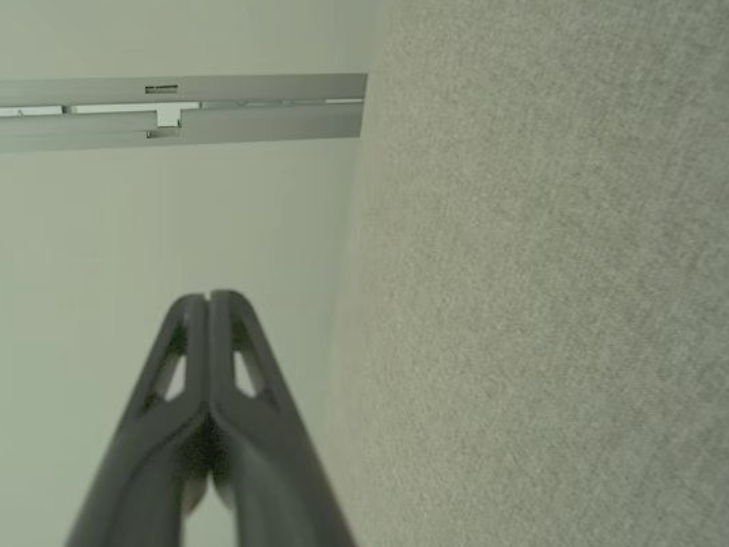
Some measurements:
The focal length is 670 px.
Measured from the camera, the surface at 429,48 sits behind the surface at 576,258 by 3.9 in.
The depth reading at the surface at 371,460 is 16.8 in.
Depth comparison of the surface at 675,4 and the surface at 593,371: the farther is the surface at 593,371.
